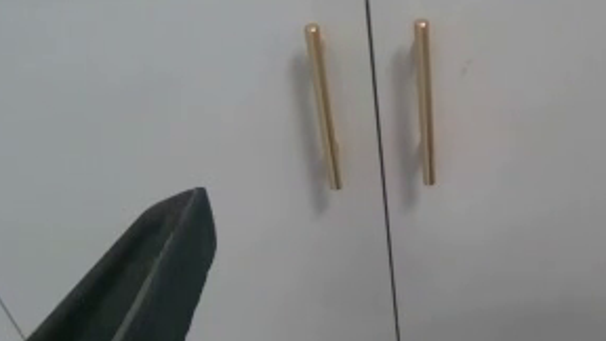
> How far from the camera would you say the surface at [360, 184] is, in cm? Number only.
64.4
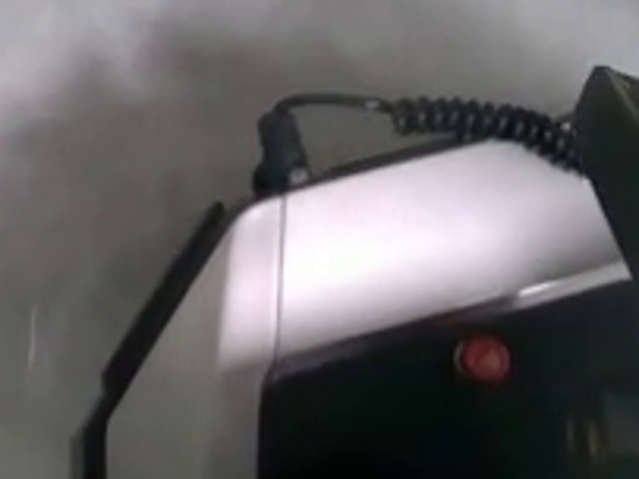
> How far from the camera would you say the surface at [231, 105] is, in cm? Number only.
83.0
